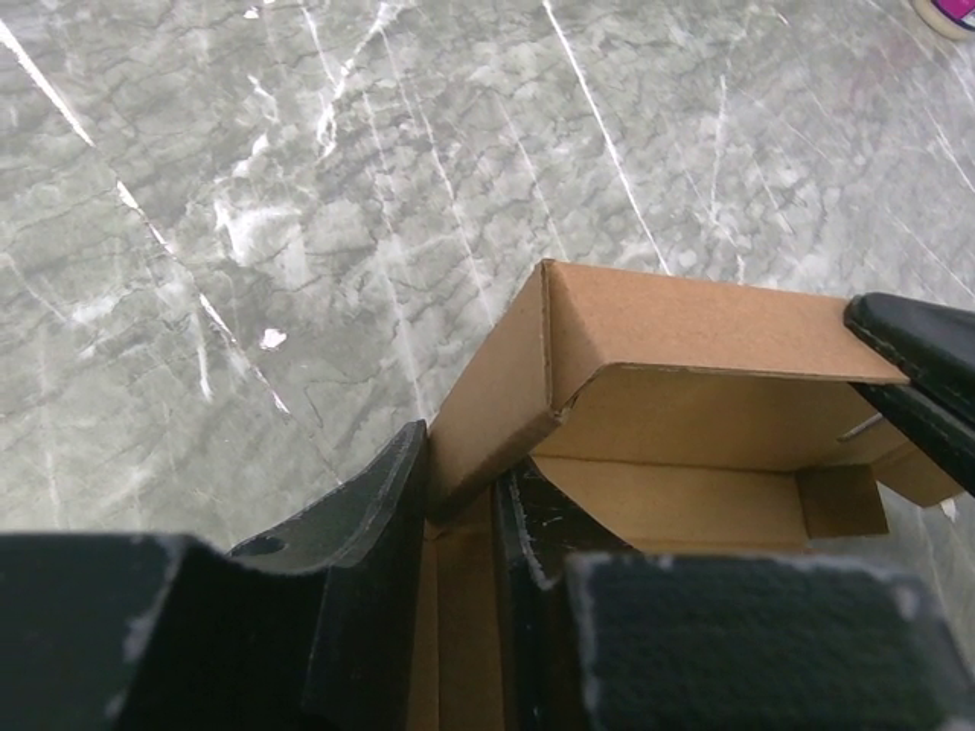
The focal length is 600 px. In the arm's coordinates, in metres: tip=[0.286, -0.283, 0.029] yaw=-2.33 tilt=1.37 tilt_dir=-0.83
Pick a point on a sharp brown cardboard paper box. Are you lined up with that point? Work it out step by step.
Sharp brown cardboard paper box: pixel (692, 410)
Where the gripper would land if lowered vertically: (461, 440)
Error right in the image ~ 0.050 m
Error up in the image ~ 0.006 m
Image right, in the arm's axes = (cos(yaw), sin(yaw)) = (cos(-2.33), sin(-2.33)) = (-0.688, -0.725)
Image up, in the arm's axes = (-sin(yaw), cos(yaw)) = (0.725, -0.688)
Move = error right * image right + error up * image up = 0.050 * (-0.688, -0.725) + 0.006 * (0.725, -0.688) = (-0.030, -0.040) m
Target = tip + move = (0.286, -0.283) + (-0.030, -0.040) = (0.256, -0.323) m
Length of the move = sqrt((-0.030)**2 + (-0.040)**2) = 0.050 m
Lined up (within 0.02 m)? 0.050 >= 0.02, so no
